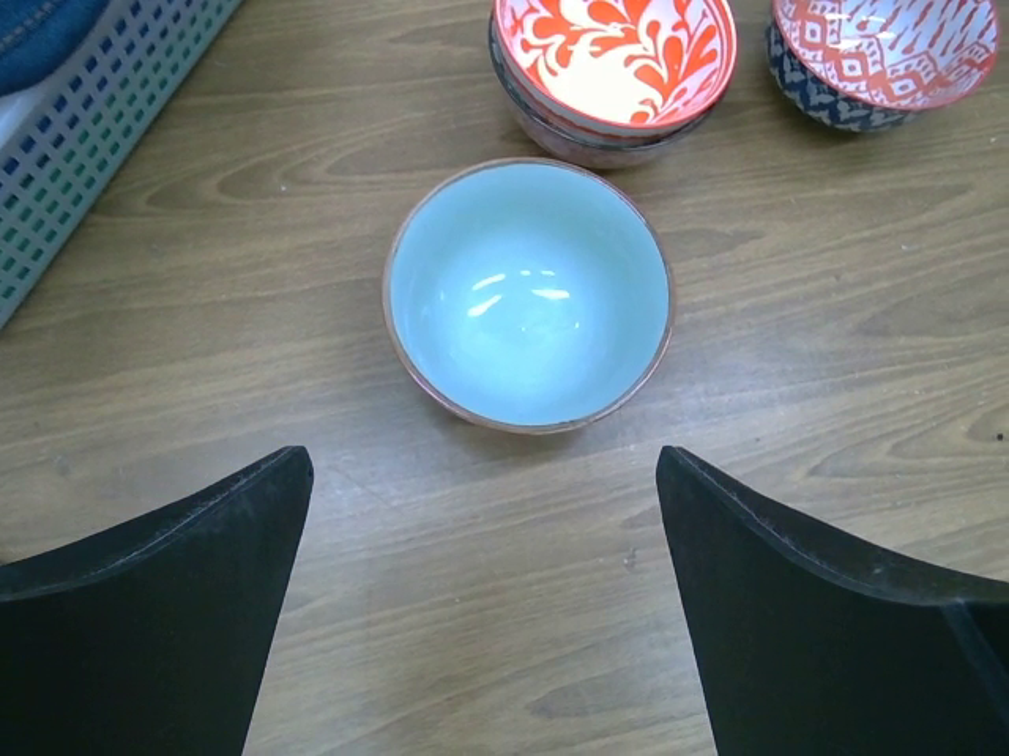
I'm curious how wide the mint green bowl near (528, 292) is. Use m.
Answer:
0.118 m.
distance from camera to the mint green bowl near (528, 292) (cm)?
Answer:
29.0 cm.
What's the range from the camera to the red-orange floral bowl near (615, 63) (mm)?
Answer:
323 mm.
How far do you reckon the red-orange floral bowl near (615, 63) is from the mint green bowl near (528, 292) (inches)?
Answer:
5.4 in.
